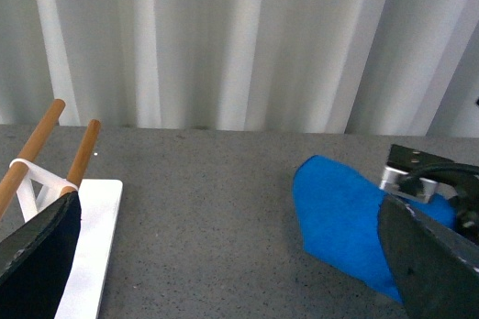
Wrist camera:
What's the left-right separation from the fingertips to the white bracket near <52, 184> (meters)?
=> Left: 0.140 m.
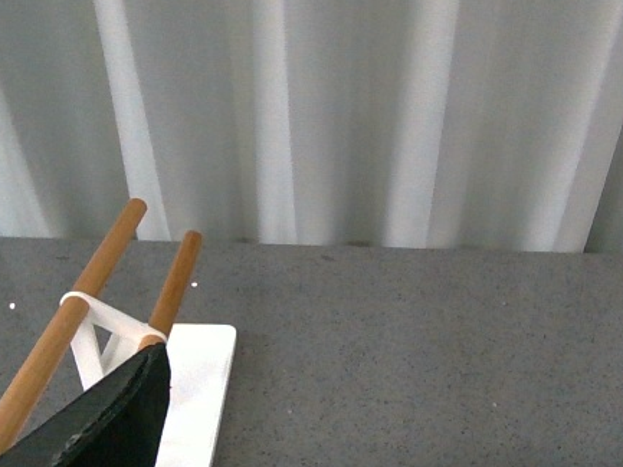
What's the left-right separation from the fingertips to the white bracket near <94, 362> (meters)?
=> Left: 0.167 m.
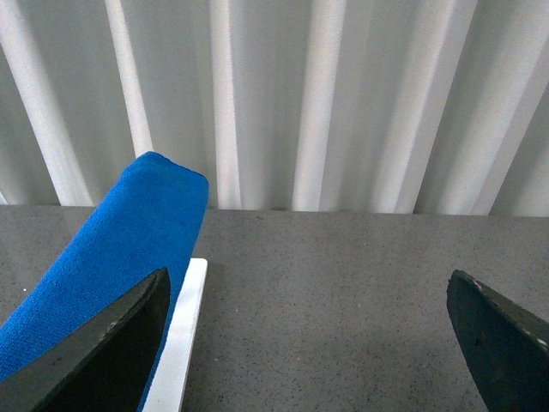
What's the left-right separation from the fingertips to the blue terry towel near <141, 231> (meters)?
=> Left: 0.133 m.
